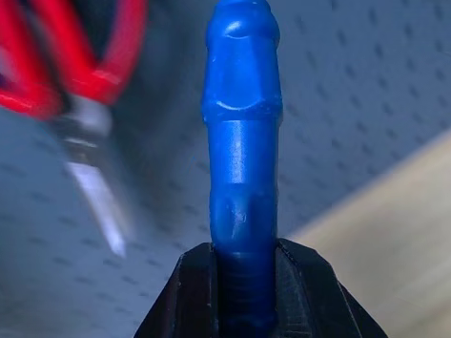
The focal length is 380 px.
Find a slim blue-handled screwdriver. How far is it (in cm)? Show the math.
Pixel: (240, 133)
Edge pixels: (210, 221), (276, 221)
Apparent size = 276 - 210 = 66 px
Real size ≈ 1.7 cm
Distance = focal length * real size / apparent size = 380 * 1.7 / 66 = 9.8 cm
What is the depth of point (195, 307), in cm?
6.9
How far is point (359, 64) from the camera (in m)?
0.25
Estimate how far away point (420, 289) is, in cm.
25.5
